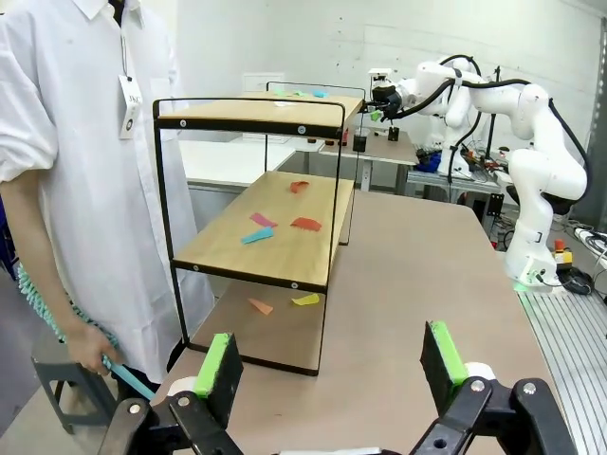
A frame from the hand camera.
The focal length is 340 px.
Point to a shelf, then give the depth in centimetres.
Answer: 265,180, 71 cm
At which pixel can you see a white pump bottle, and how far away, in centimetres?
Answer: Not in the image.
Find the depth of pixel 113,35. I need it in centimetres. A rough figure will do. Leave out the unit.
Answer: 46
